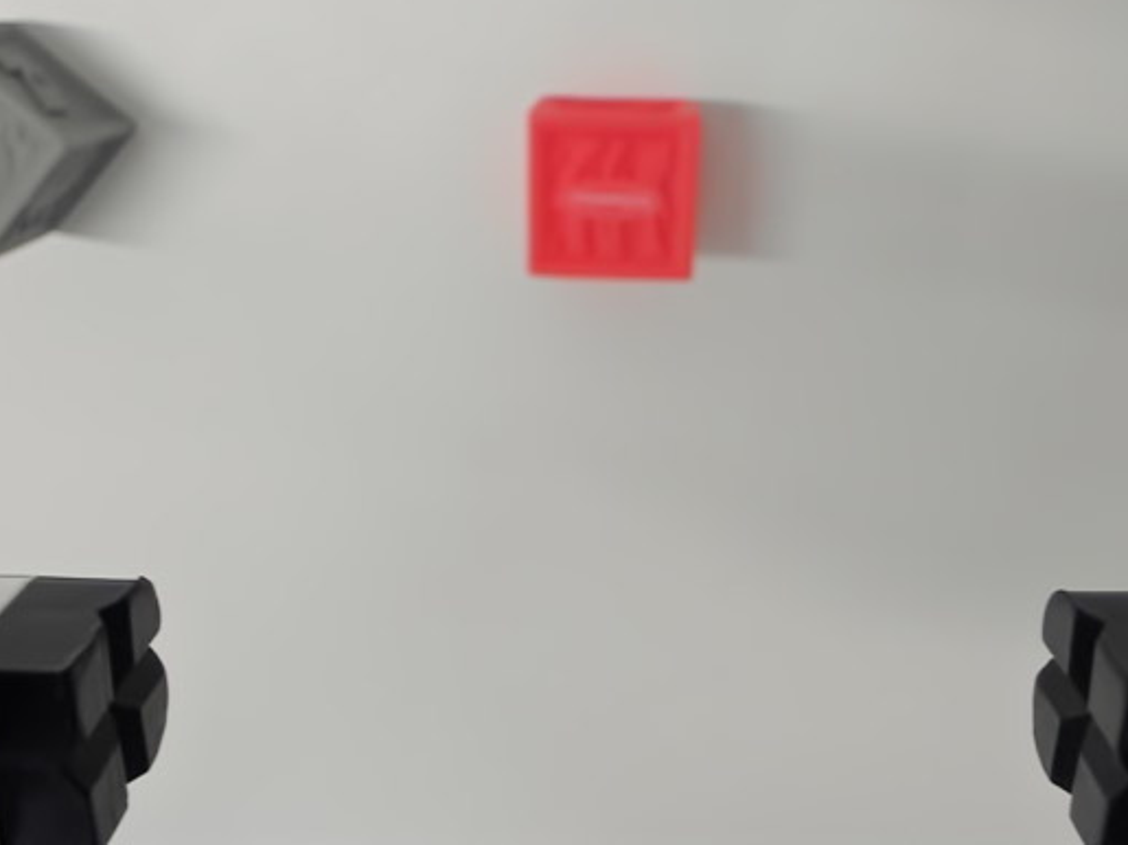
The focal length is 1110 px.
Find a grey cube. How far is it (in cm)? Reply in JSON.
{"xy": [9, 134], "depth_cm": 35.0}
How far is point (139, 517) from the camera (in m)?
0.441
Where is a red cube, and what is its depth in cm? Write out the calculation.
Location: (614, 165)
Edge pixels: (531, 186), (698, 191)
Size in pixels = √((698 - 531)² + (191 - 186)²) = 167 px
Actual size ≈ 5.3 cm
Depth = focal length · actual size / size in pixels = 1110 · 5.3 / 167 = 35.2 cm
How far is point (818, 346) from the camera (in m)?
0.420
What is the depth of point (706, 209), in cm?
40.6
